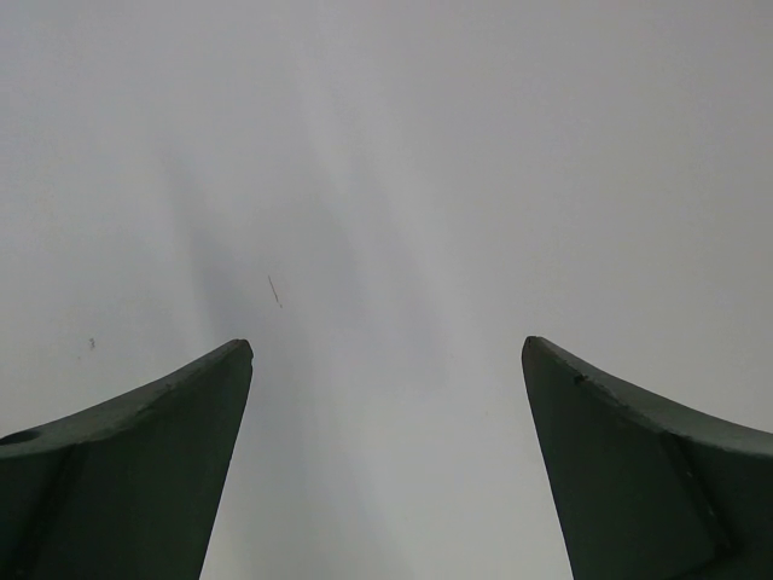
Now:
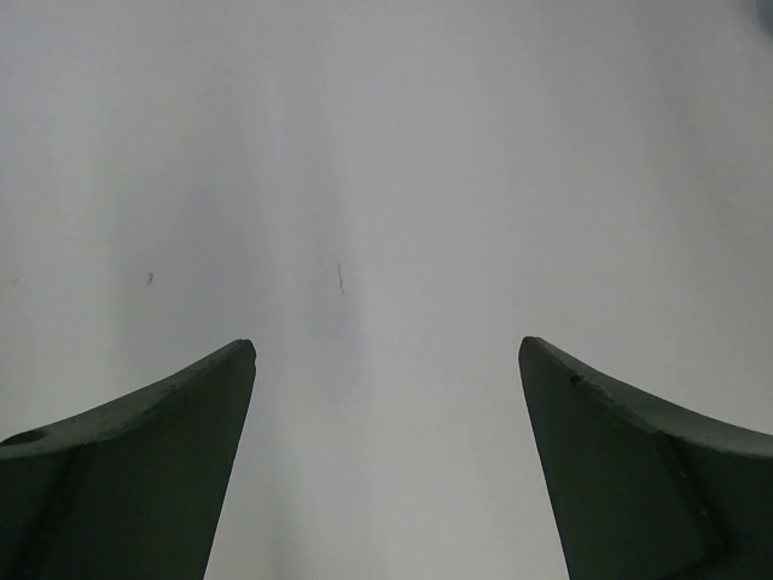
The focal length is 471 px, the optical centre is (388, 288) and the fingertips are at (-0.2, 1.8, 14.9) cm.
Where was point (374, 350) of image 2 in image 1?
[329, 358]
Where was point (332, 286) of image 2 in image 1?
[271, 303]
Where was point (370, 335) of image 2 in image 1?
[321, 344]
